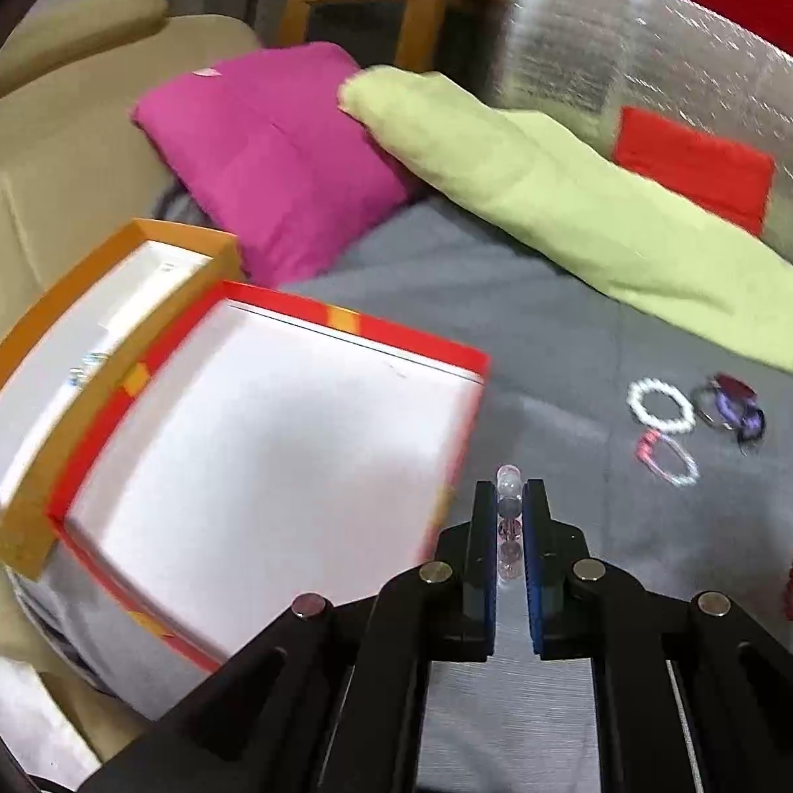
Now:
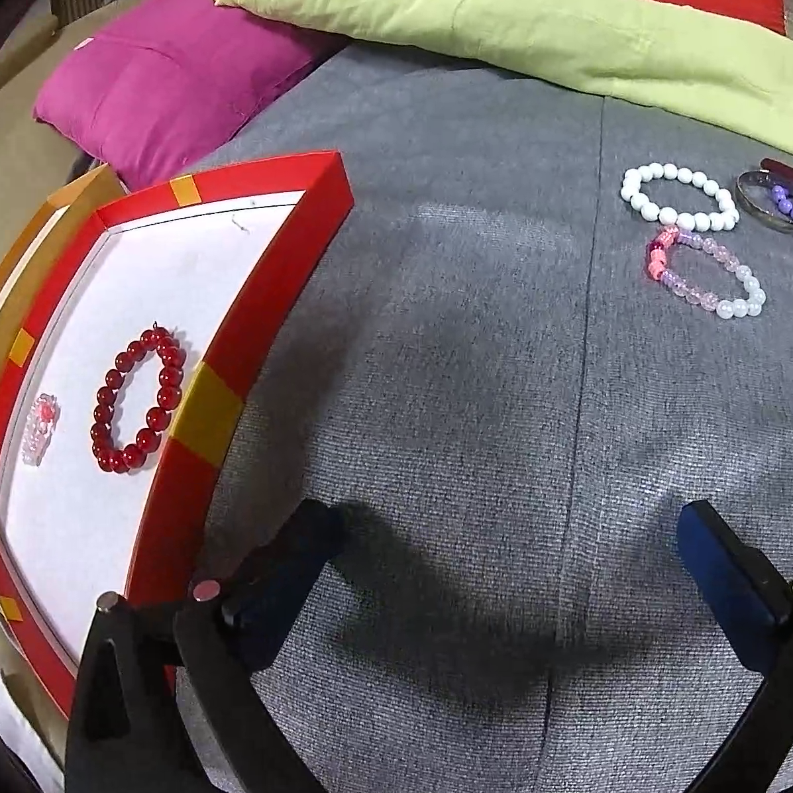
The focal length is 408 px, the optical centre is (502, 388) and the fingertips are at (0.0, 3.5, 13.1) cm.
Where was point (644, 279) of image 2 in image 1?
[636, 461]
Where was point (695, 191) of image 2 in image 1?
[671, 401]
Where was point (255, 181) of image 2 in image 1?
[417, 345]
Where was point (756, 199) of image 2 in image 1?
[707, 405]
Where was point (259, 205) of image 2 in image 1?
[412, 360]
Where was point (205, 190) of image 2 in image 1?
[365, 329]
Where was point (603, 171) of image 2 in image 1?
[618, 381]
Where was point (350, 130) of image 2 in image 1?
[455, 303]
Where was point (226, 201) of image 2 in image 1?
[381, 344]
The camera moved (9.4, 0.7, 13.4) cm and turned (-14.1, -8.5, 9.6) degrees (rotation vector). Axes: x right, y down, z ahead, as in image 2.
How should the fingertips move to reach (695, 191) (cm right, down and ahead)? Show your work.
Match in image 1: (671, 401)
Lens distortion: too large to triangulate
Depth ≈ 19.6 cm
Right of the camera ≈ 11.1 cm
Down from the camera ≈ -11.3 cm
Offset = (right, down, depth) - fingertips = (11.1, -11.3, 19.6) - (0.0, 3.5, 13.1) = (11.1, -14.8, 6.5) cm
Between the fingers? no
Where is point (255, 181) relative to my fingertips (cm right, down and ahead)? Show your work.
Match in image 1: (417, 345)
Lens distortion: too large to triangulate
Depth ≈ 16.4 cm
Right of the camera ≈ -12.9 cm
Down from the camera ≈ -10.8 cm
Offset = (right, down, depth) - fingertips = (-12.9, -10.8, 16.4) - (0.0, 3.5, 13.1) = (-12.9, -14.3, 3.3) cm
Between the fingers? no
